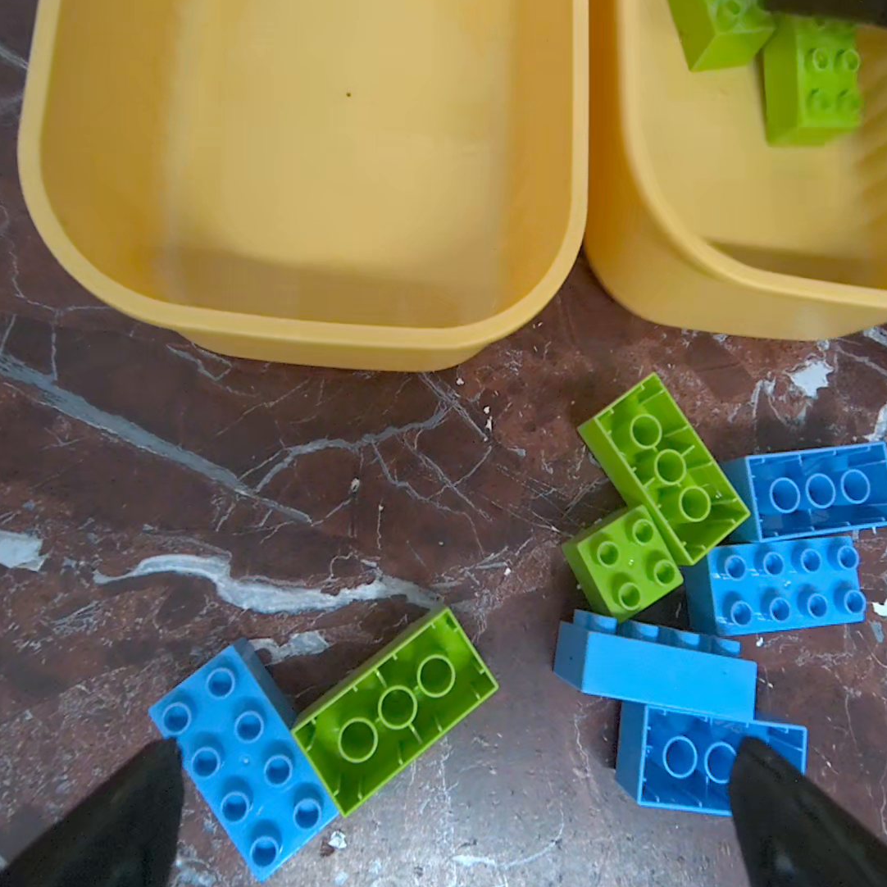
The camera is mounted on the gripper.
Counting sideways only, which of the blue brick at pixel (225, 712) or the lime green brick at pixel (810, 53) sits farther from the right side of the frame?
the blue brick

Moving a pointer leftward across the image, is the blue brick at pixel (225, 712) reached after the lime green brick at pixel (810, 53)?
yes

